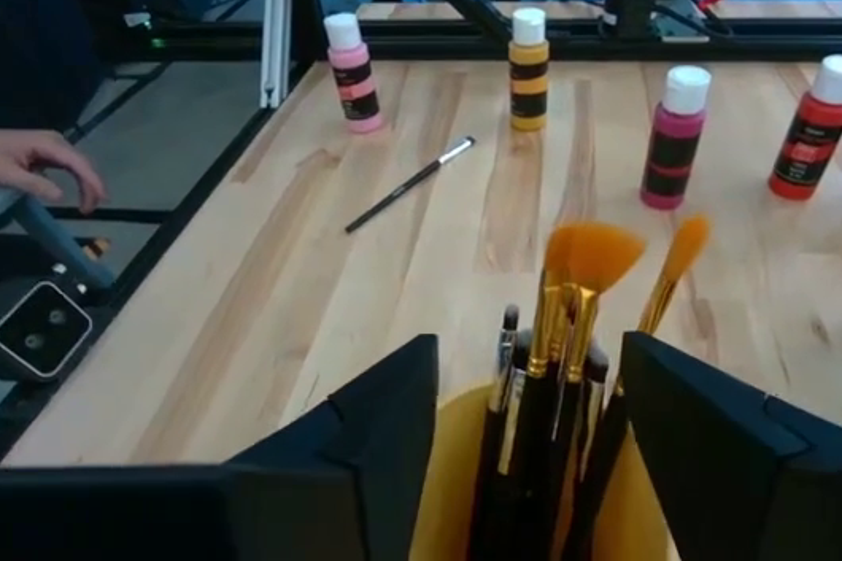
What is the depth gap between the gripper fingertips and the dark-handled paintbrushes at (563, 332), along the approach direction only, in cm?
approx. 3.8 cm
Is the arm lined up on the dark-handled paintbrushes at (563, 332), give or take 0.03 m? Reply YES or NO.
YES
